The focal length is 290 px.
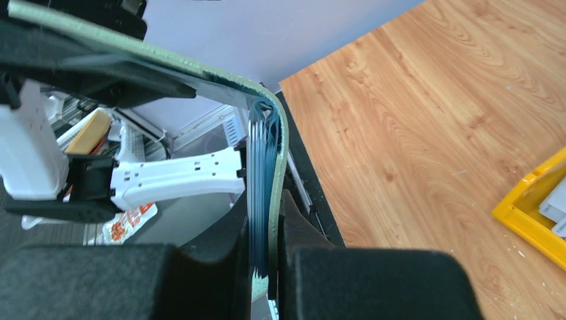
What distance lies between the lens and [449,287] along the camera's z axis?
0.03m

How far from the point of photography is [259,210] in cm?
10.1

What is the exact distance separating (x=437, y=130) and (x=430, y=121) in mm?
23

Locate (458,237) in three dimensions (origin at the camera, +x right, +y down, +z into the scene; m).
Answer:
(0.257, 0.114, 0.409)

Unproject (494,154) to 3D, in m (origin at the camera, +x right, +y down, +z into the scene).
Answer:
(0.330, -0.006, 0.438)

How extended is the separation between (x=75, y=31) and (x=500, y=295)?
1.614 feet

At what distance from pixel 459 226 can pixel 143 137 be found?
2.397 feet

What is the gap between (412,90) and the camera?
0.55m

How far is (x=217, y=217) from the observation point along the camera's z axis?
59.6 centimetres

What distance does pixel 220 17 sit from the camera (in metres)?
0.57

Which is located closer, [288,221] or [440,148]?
[288,221]

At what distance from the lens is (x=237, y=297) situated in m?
0.07

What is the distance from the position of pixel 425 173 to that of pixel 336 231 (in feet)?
0.57

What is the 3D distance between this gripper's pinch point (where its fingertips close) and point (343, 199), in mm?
378

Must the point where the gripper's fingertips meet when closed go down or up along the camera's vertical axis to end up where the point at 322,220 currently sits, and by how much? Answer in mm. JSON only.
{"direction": "down", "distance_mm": 92}

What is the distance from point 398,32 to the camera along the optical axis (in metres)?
0.62

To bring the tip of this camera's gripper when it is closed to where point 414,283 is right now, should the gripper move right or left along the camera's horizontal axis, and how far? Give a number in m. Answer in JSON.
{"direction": "right", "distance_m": 0.021}

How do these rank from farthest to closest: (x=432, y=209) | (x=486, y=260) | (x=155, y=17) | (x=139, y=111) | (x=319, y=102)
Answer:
1. (x=139, y=111)
2. (x=319, y=102)
3. (x=155, y=17)
4. (x=432, y=209)
5. (x=486, y=260)

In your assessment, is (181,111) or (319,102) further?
(181,111)

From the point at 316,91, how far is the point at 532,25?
401mm

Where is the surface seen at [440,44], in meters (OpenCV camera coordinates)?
(0.317, -0.226, 0.565)

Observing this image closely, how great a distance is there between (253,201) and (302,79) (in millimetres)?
611

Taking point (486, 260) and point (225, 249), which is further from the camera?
point (486, 260)

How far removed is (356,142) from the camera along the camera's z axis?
21.45 inches

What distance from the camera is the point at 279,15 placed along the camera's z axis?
60.0cm

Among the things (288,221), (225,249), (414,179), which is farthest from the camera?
(414,179)

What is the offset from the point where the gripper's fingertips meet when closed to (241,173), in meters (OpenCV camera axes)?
(-0.052, 0.002, 0.279)
